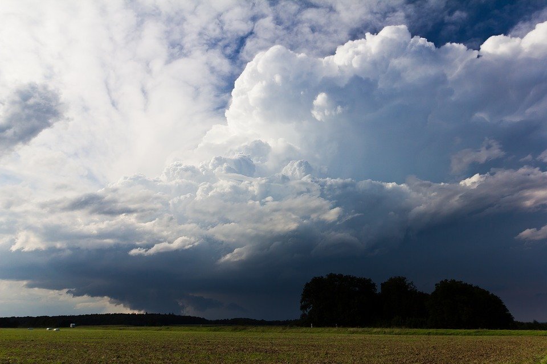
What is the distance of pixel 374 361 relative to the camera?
2872 centimetres

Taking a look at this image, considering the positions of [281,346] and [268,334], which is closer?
[281,346]

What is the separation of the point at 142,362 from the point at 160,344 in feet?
60.7

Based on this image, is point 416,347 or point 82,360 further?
point 416,347

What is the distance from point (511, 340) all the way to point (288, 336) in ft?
104

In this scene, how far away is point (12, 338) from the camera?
61.4 m

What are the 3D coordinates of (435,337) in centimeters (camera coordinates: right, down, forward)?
(2637, 2536, 6494)

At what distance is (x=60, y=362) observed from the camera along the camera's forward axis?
27078 millimetres

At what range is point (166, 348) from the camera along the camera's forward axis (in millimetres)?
37969

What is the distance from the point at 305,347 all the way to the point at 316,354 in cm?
799

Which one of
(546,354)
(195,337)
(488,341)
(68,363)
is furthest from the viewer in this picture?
(195,337)

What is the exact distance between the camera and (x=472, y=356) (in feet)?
108

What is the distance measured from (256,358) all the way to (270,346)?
42.6ft

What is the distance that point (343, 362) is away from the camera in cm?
2755

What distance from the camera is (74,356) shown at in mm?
31094

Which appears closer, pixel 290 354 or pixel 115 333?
pixel 290 354

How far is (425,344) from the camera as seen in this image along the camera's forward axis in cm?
4656

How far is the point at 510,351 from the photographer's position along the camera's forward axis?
121 ft

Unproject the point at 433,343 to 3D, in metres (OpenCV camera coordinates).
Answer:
(19.07, 19.34, 47.62)

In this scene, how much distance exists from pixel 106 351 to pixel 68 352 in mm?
3100

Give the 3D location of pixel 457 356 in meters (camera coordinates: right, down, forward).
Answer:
(14.91, 14.17, 32.28)

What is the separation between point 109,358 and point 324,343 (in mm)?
25437

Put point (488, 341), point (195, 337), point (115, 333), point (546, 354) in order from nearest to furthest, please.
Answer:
point (546, 354)
point (488, 341)
point (195, 337)
point (115, 333)
